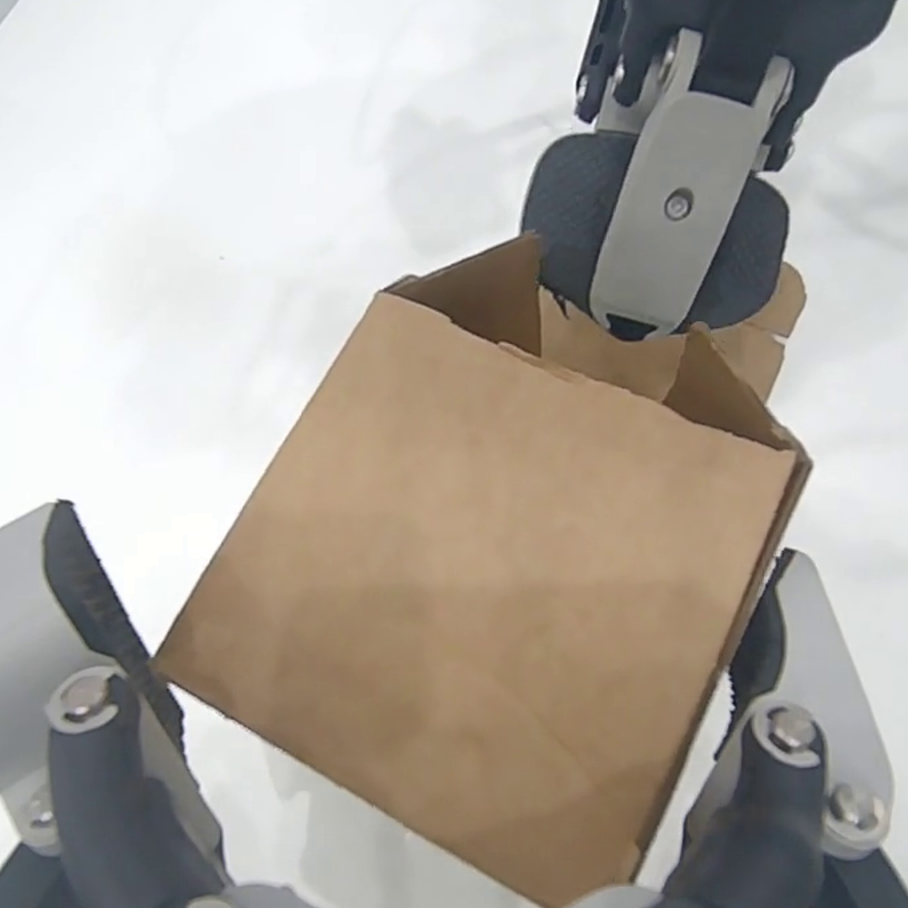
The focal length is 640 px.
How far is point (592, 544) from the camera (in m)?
0.100
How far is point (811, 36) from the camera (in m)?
0.104
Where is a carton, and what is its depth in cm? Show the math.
Position in the image: (483, 588)
Edges: (320, 384), (740, 632)
Size in the image = sqrt((740 - 320)^2 + (632 - 384)^2) = 488 px
True size: about 8.2 cm
Distance from the camera = focal length * true size / size in the image = 640 * 8.2 / 488 = 10.8 cm
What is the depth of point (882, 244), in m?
0.203
